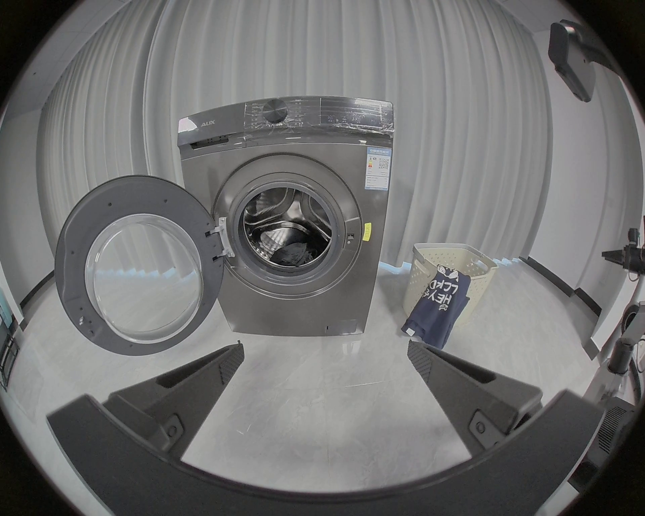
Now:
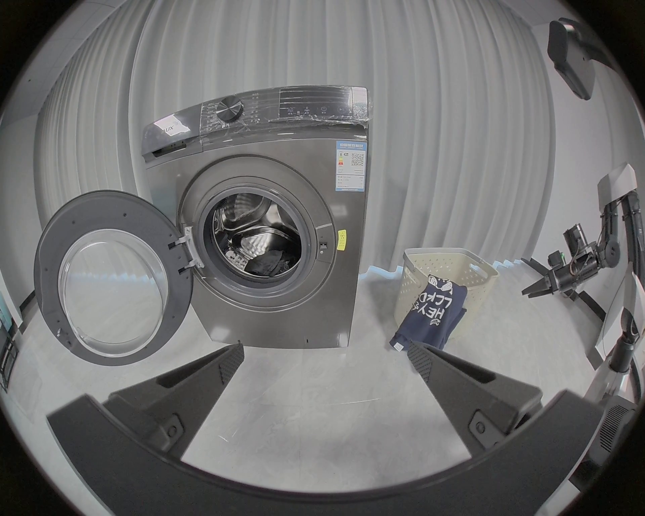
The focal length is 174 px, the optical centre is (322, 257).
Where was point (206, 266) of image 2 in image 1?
[236, 256]
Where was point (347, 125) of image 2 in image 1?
[377, 134]
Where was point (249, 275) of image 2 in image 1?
[276, 265]
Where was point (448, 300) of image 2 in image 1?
[455, 287]
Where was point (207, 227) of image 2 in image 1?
[240, 218]
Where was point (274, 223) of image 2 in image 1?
[294, 218]
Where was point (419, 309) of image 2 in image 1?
[429, 296]
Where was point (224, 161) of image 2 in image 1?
[266, 158]
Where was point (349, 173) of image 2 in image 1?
[376, 174]
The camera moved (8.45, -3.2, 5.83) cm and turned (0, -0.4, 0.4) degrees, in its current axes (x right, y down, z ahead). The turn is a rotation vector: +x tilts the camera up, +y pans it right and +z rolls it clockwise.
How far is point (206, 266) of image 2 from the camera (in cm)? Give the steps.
In image 1: (236, 256)
Lens distortion: too large to triangulate
Depth by eye ≈ 47.6 cm
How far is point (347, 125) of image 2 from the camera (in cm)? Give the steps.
In image 1: (377, 134)
Lens distortion: too large to triangulate
Depth by eye ≈ 30.9 cm
